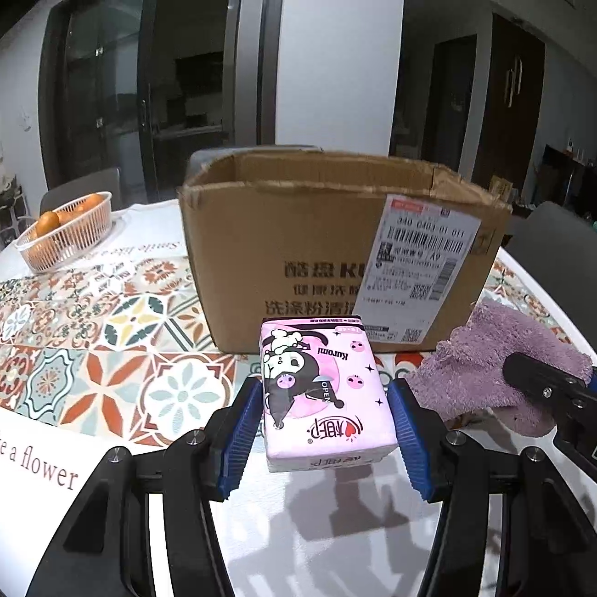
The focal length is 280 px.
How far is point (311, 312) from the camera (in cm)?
21.3
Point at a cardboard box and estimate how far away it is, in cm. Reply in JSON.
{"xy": [281, 228], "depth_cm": 16.7}
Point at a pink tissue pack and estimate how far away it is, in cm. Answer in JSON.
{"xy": [327, 409], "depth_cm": 10.3}
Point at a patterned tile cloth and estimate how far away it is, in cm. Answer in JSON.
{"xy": [107, 349], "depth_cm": 23.2}
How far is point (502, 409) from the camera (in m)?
0.136
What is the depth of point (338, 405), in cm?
10.5
